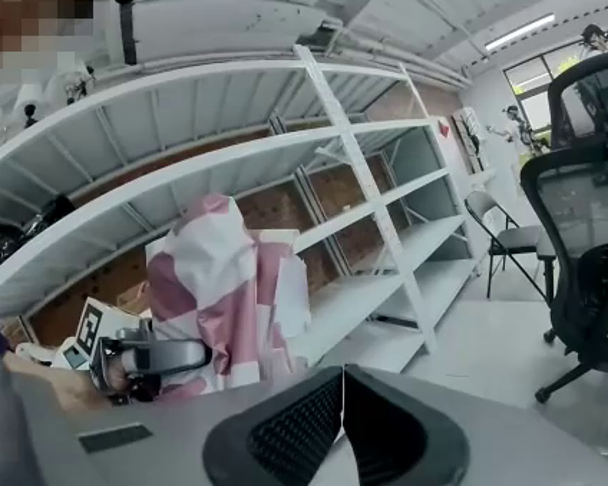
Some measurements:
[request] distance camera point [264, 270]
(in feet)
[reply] About 0.6 ft
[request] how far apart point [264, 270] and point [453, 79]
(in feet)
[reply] About 16.3 ft
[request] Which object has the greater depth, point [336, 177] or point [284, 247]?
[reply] Point [336, 177]
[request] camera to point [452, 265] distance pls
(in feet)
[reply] About 5.4 ft
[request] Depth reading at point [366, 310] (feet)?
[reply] About 3.1 ft
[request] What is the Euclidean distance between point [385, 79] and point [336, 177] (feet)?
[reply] About 2.9 ft
